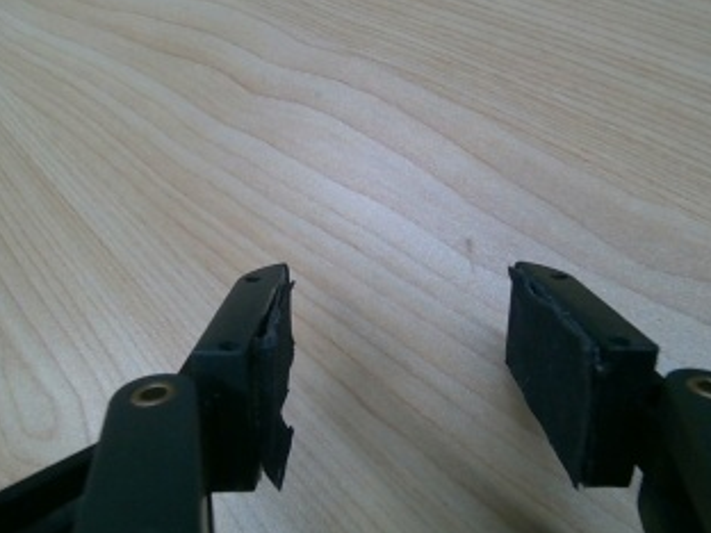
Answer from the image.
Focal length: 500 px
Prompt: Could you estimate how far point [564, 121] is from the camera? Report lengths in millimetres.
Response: Approx. 143 millimetres

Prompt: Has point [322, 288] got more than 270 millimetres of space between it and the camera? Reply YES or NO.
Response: NO

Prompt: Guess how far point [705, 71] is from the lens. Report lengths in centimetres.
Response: Approx. 14.2 centimetres

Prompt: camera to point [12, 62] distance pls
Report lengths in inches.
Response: Approx. 8.2 inches

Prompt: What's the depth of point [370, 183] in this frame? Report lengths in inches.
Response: Approx. 5.7 inches

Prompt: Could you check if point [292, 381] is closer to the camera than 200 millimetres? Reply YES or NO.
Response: YES

